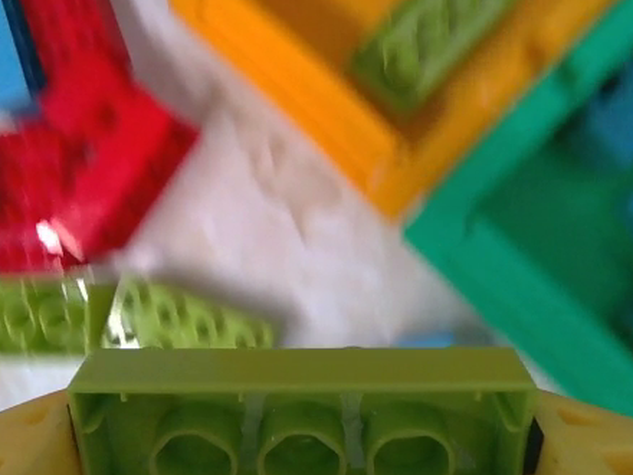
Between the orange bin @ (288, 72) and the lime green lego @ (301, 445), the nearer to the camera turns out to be the lime green lego.
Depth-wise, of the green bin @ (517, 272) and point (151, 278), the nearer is the green bin @ (517, 272).
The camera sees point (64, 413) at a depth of 8.1 cm.
